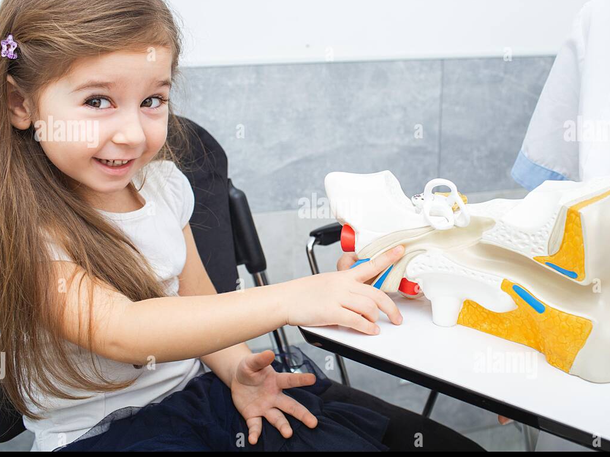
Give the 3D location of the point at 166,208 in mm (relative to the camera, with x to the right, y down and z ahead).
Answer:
(-210, -30, 986)

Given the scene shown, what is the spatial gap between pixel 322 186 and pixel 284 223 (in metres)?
0.13

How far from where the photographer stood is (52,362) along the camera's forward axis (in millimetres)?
829

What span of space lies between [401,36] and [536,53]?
399 millimetres

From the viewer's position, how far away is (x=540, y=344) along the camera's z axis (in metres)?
0.64

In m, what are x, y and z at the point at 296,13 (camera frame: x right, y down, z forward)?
(-0.02, -0.49, 1.48)

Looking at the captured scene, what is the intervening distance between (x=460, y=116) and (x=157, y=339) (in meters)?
1.19

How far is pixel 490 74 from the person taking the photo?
65.7 inches

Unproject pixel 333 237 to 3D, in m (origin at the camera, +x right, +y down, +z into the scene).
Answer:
(0.05, 0.02, 1.22)

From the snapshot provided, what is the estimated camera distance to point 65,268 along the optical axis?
0.77m

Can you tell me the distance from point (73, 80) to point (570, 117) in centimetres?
79

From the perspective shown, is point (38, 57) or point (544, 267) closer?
point (544, 267)

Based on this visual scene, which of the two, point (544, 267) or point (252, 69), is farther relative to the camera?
point (252, 69)

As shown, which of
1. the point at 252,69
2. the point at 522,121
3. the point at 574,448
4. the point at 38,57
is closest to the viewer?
the point at 38,57

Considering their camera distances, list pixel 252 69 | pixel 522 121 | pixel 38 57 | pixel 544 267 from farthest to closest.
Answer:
pixel 522 121 → pixel 252 69 → pixel 38 57 → pixel 544 267

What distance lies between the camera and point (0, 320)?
801 mm

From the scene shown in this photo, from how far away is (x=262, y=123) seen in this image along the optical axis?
152cm

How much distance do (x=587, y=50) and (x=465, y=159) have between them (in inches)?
29.3

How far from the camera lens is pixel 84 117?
0.73m

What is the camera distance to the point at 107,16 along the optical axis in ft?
2.47

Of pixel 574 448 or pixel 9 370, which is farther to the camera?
pixel 574 448

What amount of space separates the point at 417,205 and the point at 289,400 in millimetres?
324

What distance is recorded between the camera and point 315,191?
63.6 inches
